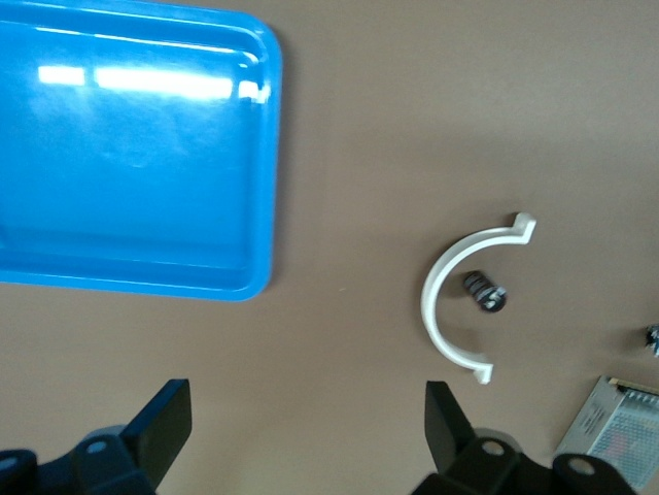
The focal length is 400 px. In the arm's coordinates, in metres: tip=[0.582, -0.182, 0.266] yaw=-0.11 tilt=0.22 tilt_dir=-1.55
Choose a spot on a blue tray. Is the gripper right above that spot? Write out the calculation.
Blue tray: pixel (140, 107)
Going straight down, the gripper lands at: (314, 235)
Error right in the picture ≈ -0.160 m
Error up in the picture ≈ 0.130 m
Picture right, in the arm's axes = (cos(yaw), sin(yaw)) = (cos(-0.11), sin(-0.11)) = (0.994, -0.110)
Picture up, in the arm's axes = (-sin(yaw), cos(yaw)) = (0.110, 0.994)
Move = error right × picture right + error up × picture up = -0.160 × (0.994, -0.110) + 0.130 × (0.110, 0.994) = (-0.145, 0.147) m
New position = tip + move = (0.582, -0.182) + (-0.145, 0.147) = (0.437, -0.035) m
Length of the move = √((-0.145)² + 0.147²) = 0.206 m
Lined up (within 0.02 m)? 0.206 ≥ 0.02, so no
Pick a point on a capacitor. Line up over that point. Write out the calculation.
Capacitor: pixel (486, 293)
Going straight down, the gripper lands at: (314, 235)
Error right in the picture ≈ 0.169 m
Error up in the picture ≈ -0.051 m
Picture right, in the arm's axes = (cos(yaw), sin(yaw)) = (cos(-0.11), sin(-0.11)) = (0.994, -0.110)
Picture up, in the arm's axes = (-sin(yaw), cos(yaw)) = (0.110, 0.994)
Move = error right × picture right + error up × picture up = 0.169 × (0.994, -0.110) + (-0.051) × (0.110, 0.994) = (0.162, -0.069) m
New position = tip + move = (0.582, -0.182) + (0.162, -0.069) = (0.744, -0.251) m
Length of the move = √(0.162² + (-0.069)²) = 0.176 m
Lined up to begin with (within 0.02 m)? 0.176 ≥ 0.02, so no
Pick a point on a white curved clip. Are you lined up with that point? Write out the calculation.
White curved clip: pixel (518, 234)
Going straight down, the gripper lands at: (314, 235)
Error right in the picture ≈ 0.207 m
Error up in the picture ≈ 0.002 m
Picture right, in the arm's axes = (cos(yaw), sin(yaw)) = (cos(-0.11), sin(-0.11)) = (0.994, -0.110)
Picture up, in the arm's axes = (-sin(yaw), cos(yaw)) = (0.110, 0.994)
Move = error right × picture right + error up × picture up = 0.207 × (0.994, -0.110) + 0.002 × (0.110, 0.994) = (0.206, -0.021) m
New position = tip + move = (0.582, -0.182) + (0.206, -0.021) = (0.788, -0.203) m
Length of the move = √(0.206² + (-0.021)²) = 0.207 m
Lined up (within 0.02 m)? 0.207 ≥ 0.02, so no
